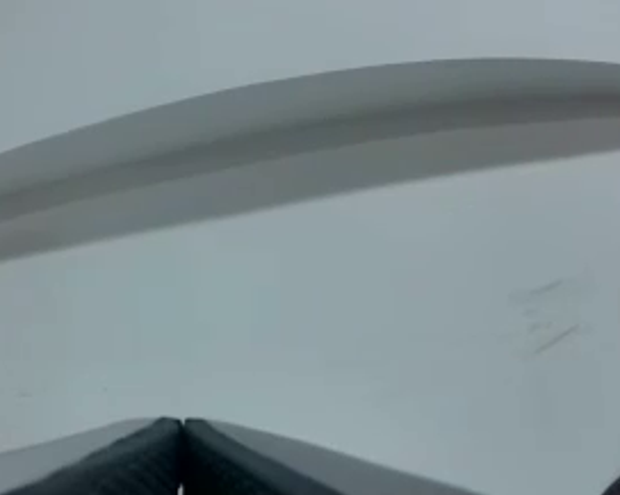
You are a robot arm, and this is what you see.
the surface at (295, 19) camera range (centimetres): 57.8
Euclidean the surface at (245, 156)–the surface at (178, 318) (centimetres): 34.5
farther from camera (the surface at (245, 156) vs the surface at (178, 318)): surface at (245, 156)
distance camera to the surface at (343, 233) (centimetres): 67.6
